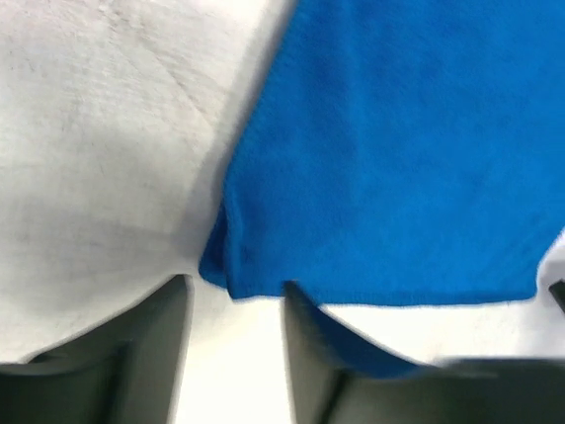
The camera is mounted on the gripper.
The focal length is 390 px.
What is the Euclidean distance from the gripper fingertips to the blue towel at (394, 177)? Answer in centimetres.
9.8 cm

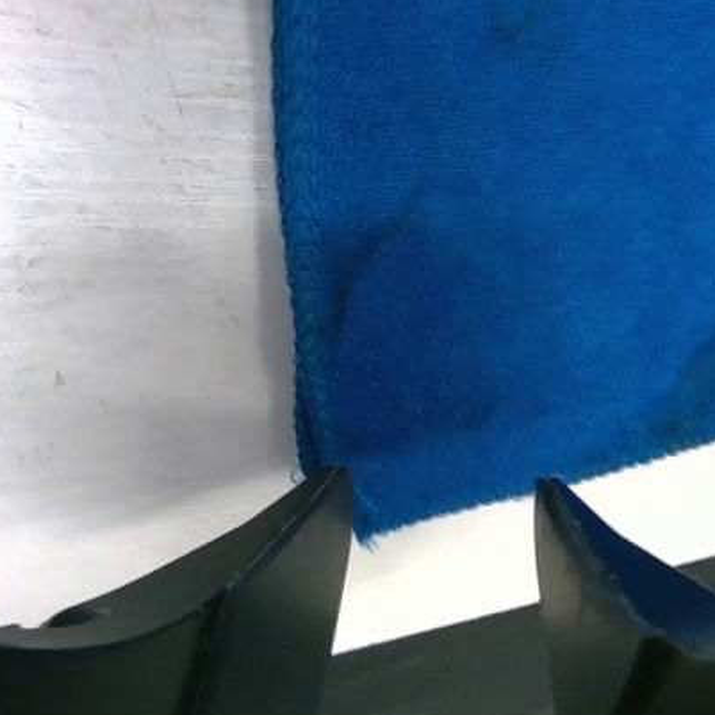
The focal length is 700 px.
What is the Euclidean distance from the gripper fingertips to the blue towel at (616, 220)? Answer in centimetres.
7.2 cm

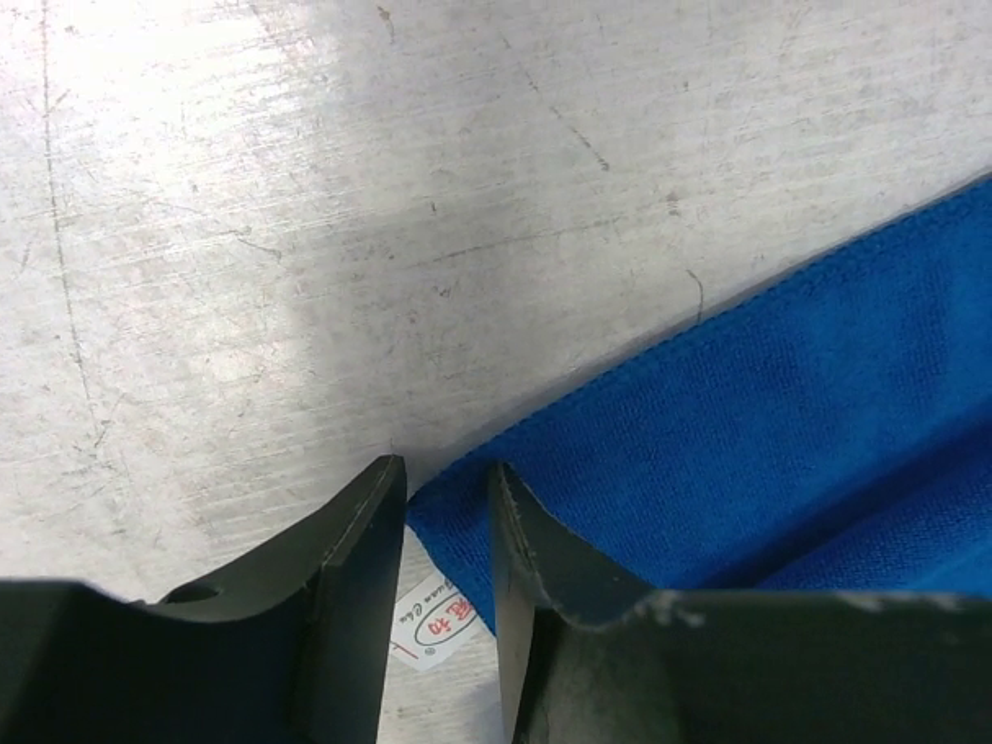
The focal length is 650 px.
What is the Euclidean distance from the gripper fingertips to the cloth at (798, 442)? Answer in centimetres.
8.7 cm

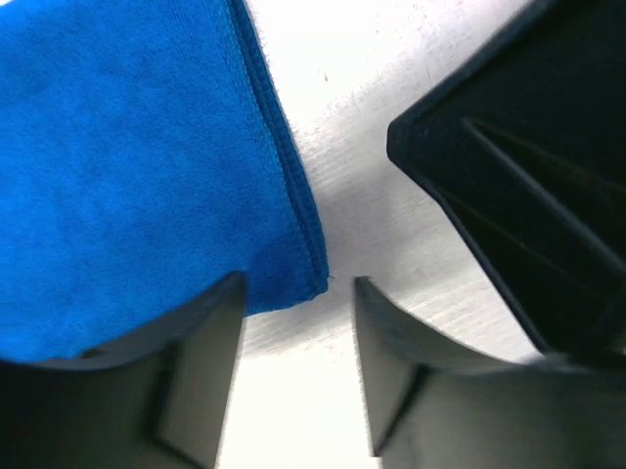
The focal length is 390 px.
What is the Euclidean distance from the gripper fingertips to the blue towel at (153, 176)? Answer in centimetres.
7.7 cm

